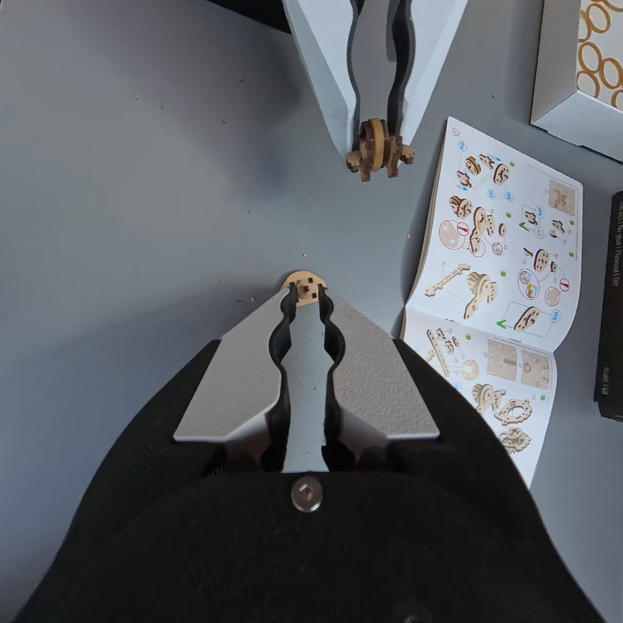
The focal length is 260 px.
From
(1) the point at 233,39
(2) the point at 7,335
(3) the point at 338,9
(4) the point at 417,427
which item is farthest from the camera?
(1) the point at 233,39

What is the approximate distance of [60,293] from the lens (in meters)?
0.14

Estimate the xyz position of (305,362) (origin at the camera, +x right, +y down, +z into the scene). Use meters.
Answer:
(-0.004, 0.033, 0.172)

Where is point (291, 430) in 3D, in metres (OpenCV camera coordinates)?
(-0.013, 0.077, 0.168)

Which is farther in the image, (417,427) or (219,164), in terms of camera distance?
(219,164)

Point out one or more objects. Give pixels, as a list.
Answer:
- pale oval wooden plate (302, 281)

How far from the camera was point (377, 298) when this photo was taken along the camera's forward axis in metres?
0.18

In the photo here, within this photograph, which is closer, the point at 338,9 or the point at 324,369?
the point at 338,9

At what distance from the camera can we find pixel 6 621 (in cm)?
13.2

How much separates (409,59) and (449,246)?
0.12m

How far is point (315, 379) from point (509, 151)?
240 mm

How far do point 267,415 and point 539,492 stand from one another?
0.881 feet

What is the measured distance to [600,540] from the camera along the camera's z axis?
22.4 cm

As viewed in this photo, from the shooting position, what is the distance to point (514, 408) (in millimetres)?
201

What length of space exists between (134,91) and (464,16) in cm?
25.6

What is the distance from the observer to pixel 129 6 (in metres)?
0.15

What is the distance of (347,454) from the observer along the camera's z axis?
0.17 m

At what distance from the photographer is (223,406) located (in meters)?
0.07
